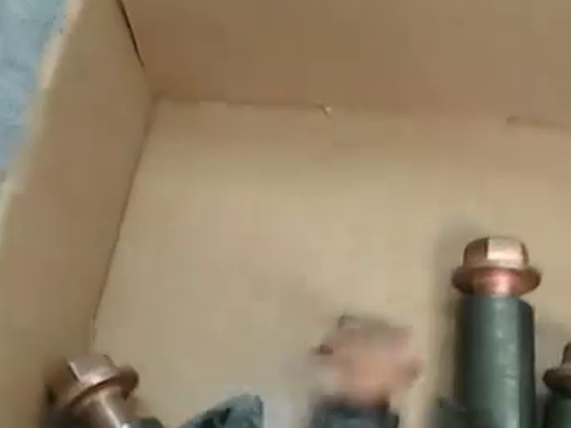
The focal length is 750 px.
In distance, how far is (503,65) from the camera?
0.614 feet

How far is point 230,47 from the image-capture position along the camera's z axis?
0.196 metres

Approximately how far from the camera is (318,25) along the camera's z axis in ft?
0.609

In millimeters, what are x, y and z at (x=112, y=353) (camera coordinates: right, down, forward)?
(-43, 35, 186)

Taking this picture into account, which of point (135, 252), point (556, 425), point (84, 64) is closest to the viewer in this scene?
point (556, 425)

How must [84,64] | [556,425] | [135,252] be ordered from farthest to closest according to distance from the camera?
[135,252], [84,64], [556,425]

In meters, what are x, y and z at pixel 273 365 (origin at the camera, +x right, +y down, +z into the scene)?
(-0.003, 0.037, 0.180)

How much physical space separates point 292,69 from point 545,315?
0.090m

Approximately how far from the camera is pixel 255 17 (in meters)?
0.186

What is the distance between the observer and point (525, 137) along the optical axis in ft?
0.667

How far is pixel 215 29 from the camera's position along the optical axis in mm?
190

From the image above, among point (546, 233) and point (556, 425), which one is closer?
point (556, 425)

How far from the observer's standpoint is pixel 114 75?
0.187 metres

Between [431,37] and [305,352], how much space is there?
8.2 centimetres

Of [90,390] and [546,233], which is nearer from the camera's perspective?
[90,390]

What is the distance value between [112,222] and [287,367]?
0.058 m

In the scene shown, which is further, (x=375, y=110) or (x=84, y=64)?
(x=375, y=110)

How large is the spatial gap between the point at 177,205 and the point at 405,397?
7.9 cm

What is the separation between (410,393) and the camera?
174mm

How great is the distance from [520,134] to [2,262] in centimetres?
13.4

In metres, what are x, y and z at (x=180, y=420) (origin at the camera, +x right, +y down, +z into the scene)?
(-0.025, 0.049, 0.176)

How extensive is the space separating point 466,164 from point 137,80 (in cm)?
9.0

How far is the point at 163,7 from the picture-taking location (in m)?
0.186
